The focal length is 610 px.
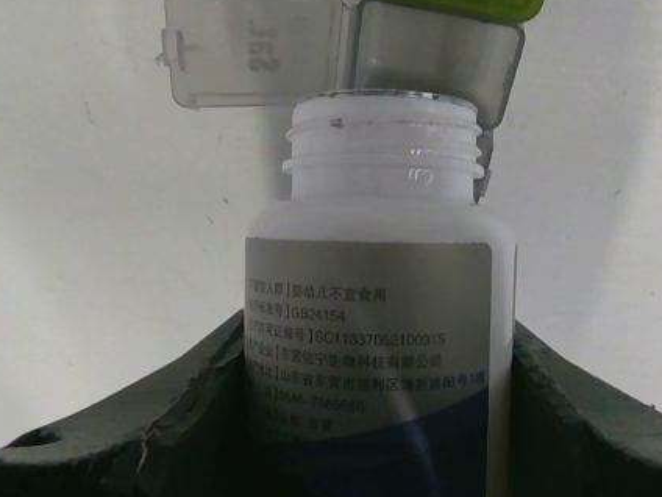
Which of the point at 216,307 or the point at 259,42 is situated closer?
the point at 259,42

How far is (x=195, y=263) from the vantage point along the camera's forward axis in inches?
9.18

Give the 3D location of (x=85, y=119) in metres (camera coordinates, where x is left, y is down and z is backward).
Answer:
(0.078, -0.041, -0.201)

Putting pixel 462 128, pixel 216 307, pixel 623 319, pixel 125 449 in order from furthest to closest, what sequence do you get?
pixel 216 307
pixel 623 319
pixel 462 128
pixel 125 449

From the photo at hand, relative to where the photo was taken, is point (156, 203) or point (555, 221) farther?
point (156, 203)

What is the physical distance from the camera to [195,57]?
0.443ft

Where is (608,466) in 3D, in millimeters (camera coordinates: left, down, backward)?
(-29, 23, -61)

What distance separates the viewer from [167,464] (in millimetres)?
77

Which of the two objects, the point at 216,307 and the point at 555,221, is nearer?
the point at 555,221

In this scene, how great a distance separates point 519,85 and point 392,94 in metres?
0.076

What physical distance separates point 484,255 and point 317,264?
1.06 inches

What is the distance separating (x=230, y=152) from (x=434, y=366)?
0.402ft

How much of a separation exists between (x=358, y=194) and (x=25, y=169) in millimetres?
165

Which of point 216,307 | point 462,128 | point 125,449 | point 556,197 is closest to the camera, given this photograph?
point 125,449

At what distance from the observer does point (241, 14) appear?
13.2cm

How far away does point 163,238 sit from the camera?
0.751ft

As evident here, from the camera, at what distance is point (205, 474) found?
92 mm

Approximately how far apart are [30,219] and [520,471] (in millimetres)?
205

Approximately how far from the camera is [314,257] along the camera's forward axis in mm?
97

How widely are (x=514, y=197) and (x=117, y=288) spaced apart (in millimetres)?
161

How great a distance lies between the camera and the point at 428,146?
10.0 centimetres

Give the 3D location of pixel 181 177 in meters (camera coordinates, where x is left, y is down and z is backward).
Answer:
(0.049, -0.024, -0.208)

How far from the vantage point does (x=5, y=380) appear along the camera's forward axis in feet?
1.051
